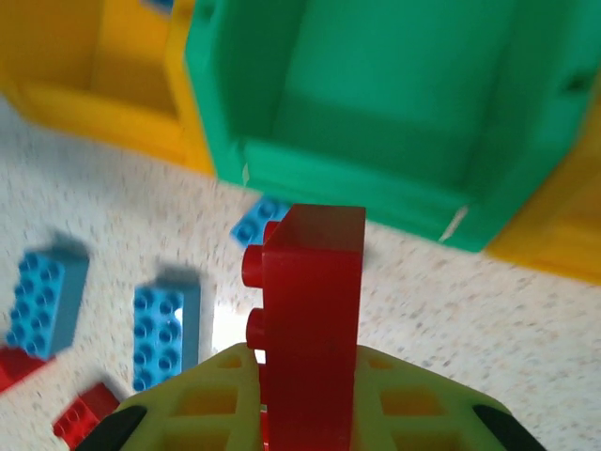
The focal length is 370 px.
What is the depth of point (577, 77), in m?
0.098
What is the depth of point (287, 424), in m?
0.078
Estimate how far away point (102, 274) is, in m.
0.234
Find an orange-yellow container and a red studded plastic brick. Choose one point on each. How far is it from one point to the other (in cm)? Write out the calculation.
Orange-yellow container: pixel (92, 68), depth ≈ 21.5 cm
Red studded plastic brick: pixel (17, 365), depth ≈ 23.8 cm
Offset across the image ≈ 19.5 cm
Depth offset = 23.8 − 21.5 = 2.3 cm
Straight-line distance = √(offset across the image² + depth offset²) = √(19.5² + 2.3²) = 19.6 cm
